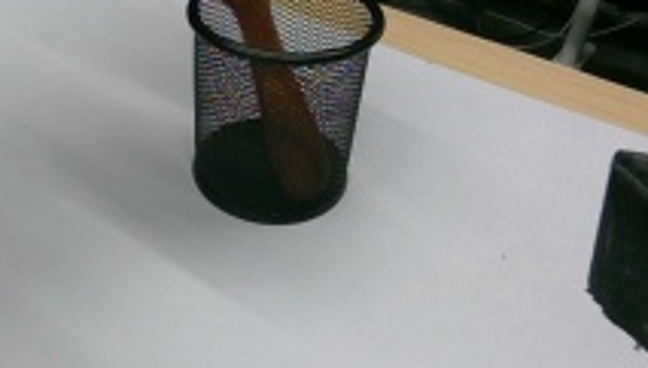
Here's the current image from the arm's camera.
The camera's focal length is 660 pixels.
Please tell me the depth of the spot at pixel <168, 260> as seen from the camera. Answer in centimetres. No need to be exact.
Maybe 30 cm.
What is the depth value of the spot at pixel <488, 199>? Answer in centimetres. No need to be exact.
The depth is 37 cm.
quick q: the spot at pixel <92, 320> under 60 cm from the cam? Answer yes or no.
Yes
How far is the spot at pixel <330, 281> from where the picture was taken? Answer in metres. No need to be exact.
Looks like 0.31 m.
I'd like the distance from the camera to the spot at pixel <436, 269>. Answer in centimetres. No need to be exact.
Roughly 32 cm from the viewpoint.
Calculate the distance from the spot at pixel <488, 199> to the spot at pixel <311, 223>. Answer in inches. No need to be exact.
approx 4 in
